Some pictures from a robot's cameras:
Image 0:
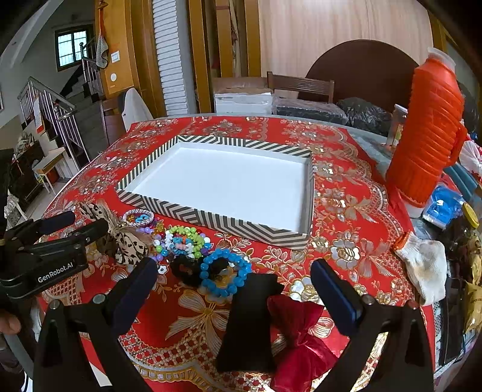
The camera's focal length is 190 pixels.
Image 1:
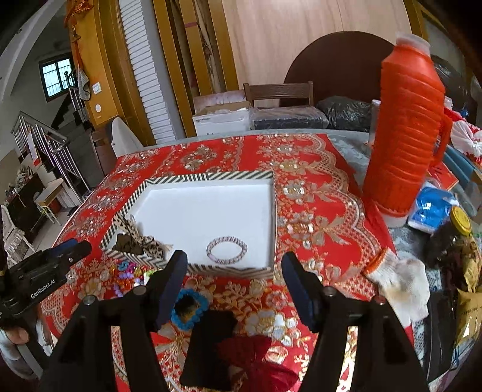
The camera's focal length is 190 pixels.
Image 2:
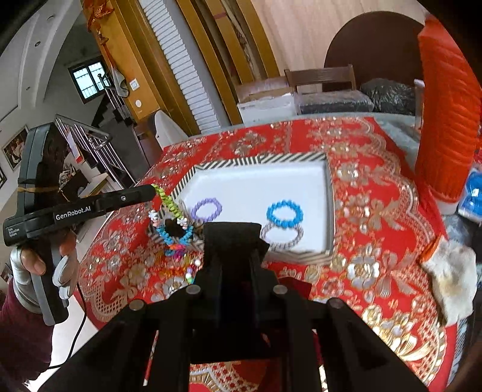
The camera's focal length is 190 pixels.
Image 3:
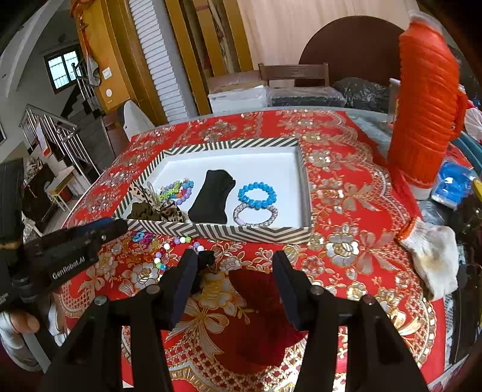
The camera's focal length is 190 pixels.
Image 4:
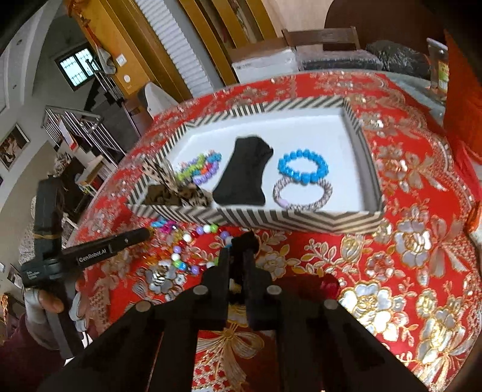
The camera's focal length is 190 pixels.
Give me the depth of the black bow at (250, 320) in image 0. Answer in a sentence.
The photo places the black bow at (250, 320) in image 0 at a depth of 0.142 m.
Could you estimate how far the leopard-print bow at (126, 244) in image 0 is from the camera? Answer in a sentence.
Relative to the camera, the leopard-print bow at (126, 244) in image 0 sits at a depth of 0.200 m.
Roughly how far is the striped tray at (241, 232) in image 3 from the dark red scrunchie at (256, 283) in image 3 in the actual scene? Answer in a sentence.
distance from the striped tray at (241, 232) in image 3 to the dark red scrunchie at (256, 283) in image 3 is roughly 0.065 m
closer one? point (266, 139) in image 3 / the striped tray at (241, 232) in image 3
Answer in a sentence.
Of the two, point (266, 139) in image 3 and the striped tray at (241, 232) in image 3, the one nearest the camera is the striped tray at (241, 232) in image 3.
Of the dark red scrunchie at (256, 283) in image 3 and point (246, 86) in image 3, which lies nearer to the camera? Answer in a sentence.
When the dark red scrunchie at (256, 283) in image 3 and point (246, 86) in image 3 are compared by distance to the camera, the closer is the dark red scrunchie at (256, 283) in image 3.
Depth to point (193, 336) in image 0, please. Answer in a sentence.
The depth of point (193, 336) in image 0 is 0.155 m.
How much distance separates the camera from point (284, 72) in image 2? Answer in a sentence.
The camera's distance to point (284, 72) in image 2 comes out to 0.769 m.
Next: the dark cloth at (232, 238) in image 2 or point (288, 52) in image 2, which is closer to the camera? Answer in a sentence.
Measured from the camera, the closer of the dark cloth at (232, 238) in image 2 and point (288, 52) in image 2 is the dark cloth at (232, 238) in image 2.
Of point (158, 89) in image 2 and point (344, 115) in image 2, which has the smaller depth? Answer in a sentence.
Between point (158, 89) in image 2 and point (344, 115) in image 2, the one closer to the camera is point (344, 115) in image 2.
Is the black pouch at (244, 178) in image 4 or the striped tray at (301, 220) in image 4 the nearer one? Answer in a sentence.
The nearer to the camera, of the black pouch at (244, 178) in image 4 and the striped tray at (301, 220) in image 4, is the striped tray.
